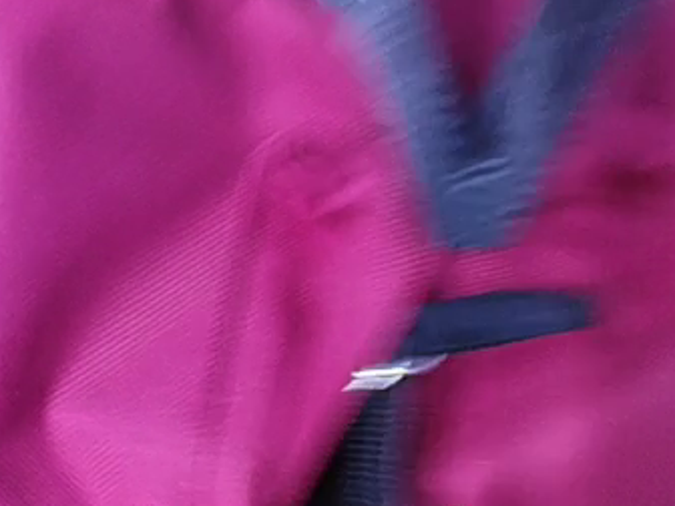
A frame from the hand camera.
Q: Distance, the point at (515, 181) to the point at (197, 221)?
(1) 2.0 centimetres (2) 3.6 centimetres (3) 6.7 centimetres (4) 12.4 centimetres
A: 3
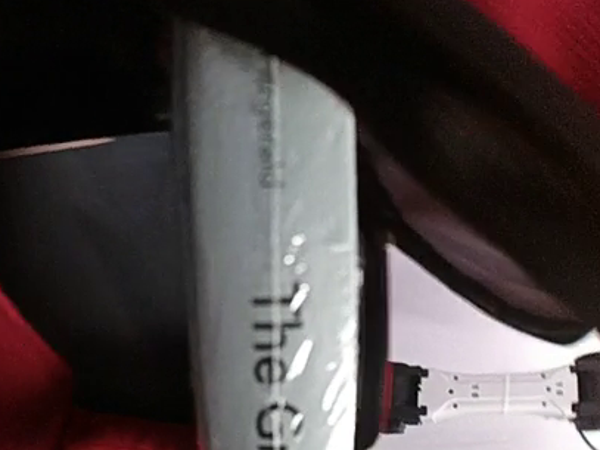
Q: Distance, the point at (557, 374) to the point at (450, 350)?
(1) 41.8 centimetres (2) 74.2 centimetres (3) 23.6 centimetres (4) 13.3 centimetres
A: 3
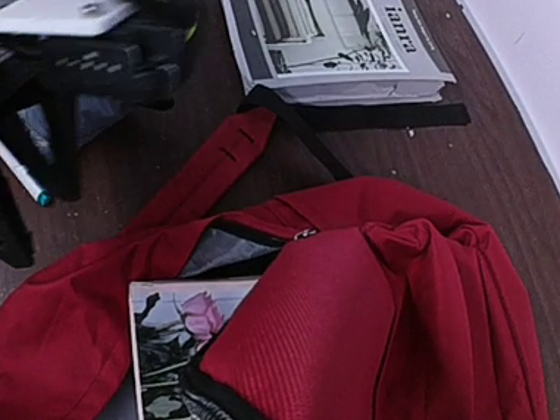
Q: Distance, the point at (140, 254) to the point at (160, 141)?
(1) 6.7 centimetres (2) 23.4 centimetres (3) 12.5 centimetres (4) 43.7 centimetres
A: 3
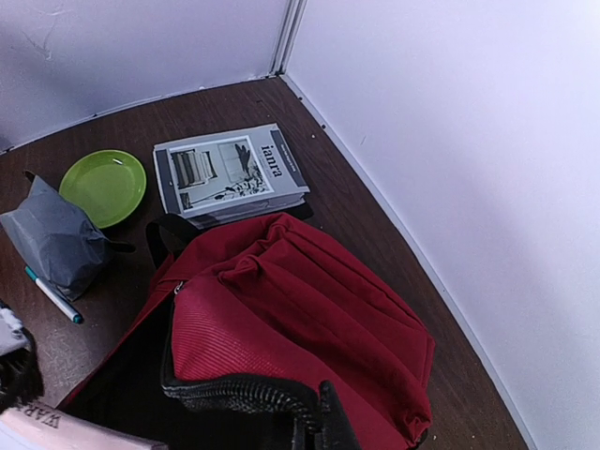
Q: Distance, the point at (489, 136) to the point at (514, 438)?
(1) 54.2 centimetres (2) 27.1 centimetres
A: 1
